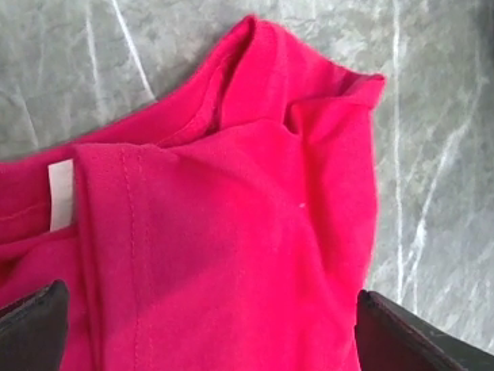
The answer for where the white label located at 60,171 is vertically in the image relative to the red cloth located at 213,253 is up.
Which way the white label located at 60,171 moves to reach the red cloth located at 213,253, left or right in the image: right.
